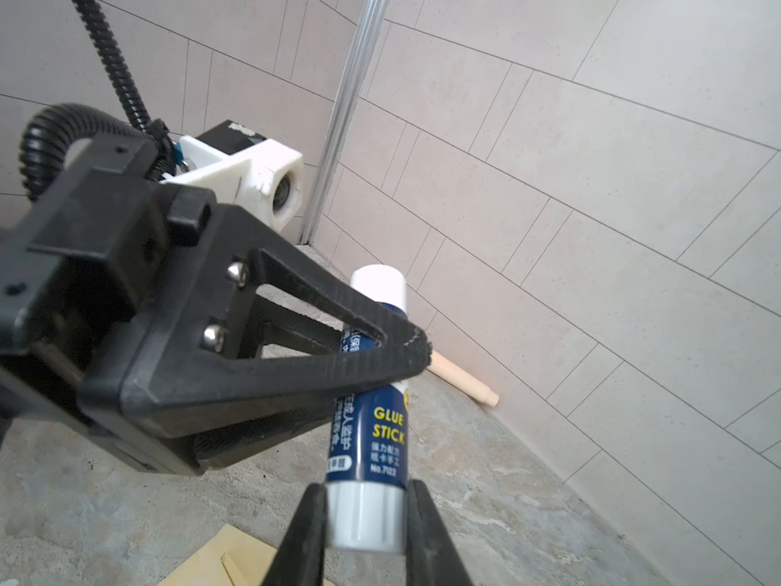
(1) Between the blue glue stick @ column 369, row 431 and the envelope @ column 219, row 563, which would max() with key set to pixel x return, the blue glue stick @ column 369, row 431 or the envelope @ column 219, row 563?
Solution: the blue glue stick
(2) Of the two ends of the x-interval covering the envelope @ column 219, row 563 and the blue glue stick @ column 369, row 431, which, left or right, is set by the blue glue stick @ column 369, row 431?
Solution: right
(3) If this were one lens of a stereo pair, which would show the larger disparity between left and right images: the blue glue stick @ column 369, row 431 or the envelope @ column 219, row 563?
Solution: the blue glue stick
